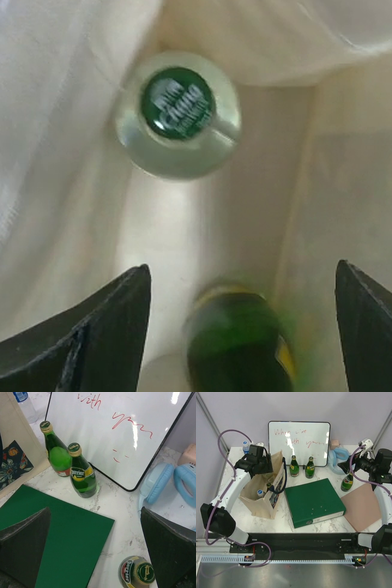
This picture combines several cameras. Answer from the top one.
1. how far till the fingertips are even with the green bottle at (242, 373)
About 9 millimeters.
